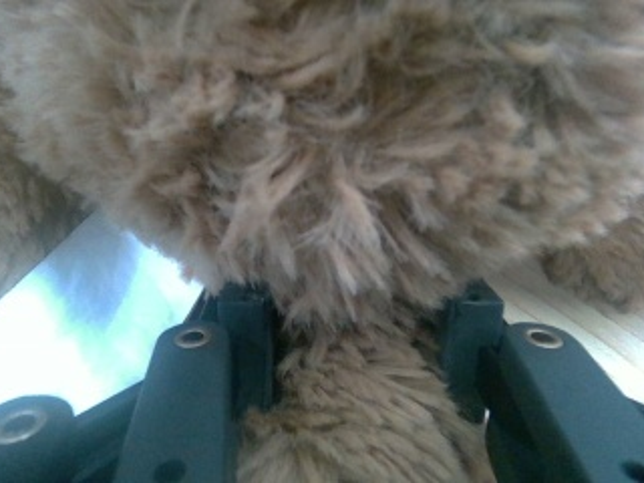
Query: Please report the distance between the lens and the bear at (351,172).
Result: 2.5 inches
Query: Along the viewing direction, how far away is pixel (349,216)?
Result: 2.6 inches
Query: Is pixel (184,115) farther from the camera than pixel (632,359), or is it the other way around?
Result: pixel (632,359)
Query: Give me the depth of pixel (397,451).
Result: 2.9 inches
